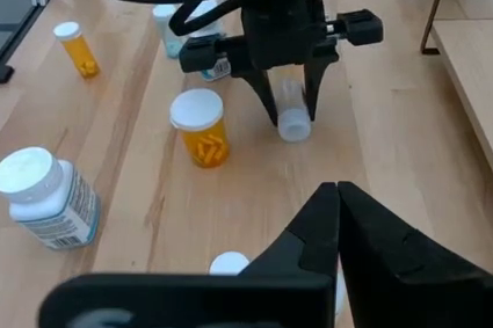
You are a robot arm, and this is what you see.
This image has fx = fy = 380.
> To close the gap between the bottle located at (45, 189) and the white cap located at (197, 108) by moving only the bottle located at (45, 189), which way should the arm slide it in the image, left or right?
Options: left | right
right
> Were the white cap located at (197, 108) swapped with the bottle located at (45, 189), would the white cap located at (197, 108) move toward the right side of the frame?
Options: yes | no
no
